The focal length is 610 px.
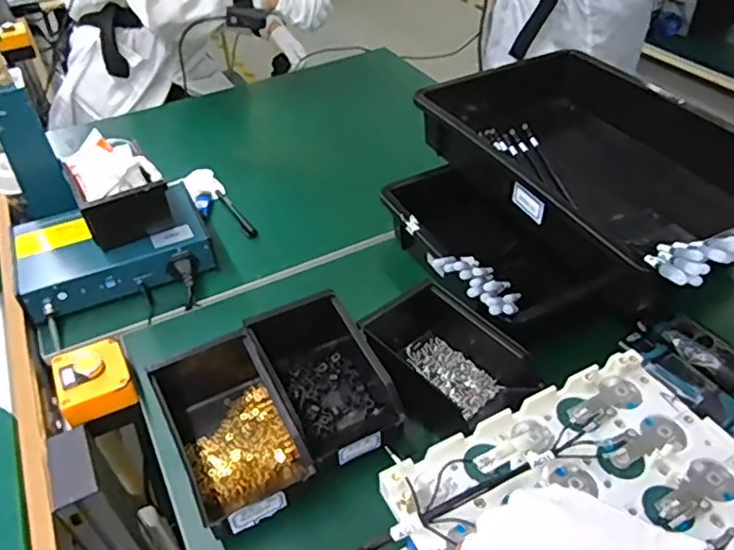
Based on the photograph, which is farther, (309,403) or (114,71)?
(114,71)

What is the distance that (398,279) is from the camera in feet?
2.555

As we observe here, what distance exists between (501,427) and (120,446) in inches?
24.60

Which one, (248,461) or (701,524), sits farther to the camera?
(248,461)

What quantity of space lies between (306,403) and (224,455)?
0.096 meters

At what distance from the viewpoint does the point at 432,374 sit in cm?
66.2

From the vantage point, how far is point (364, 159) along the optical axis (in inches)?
38.86

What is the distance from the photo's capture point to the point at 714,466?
0.419 m

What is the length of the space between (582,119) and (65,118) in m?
0.984

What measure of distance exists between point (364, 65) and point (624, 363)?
38.61 inches

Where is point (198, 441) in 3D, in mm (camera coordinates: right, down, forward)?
(-170, 168, 610)

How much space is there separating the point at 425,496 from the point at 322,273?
0.429m

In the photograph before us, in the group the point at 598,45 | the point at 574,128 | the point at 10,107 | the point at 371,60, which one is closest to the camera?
the point at 10,107

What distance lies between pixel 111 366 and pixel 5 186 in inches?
14.79

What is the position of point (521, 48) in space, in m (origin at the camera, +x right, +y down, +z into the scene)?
(0.302, -0.442, 1.182)

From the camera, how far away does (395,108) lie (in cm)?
106.6

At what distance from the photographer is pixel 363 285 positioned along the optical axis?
0.778m

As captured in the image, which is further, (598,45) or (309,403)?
(598,45)

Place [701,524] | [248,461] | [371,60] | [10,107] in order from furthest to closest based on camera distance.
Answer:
[371,60], [10,107], [248,461], [701,524]

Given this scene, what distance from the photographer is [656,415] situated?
0.451 meters

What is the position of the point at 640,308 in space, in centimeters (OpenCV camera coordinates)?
(30.7, 3.8, 67.9)

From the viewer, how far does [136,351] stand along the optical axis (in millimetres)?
703

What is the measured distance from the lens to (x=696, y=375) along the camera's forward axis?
61.0 cm
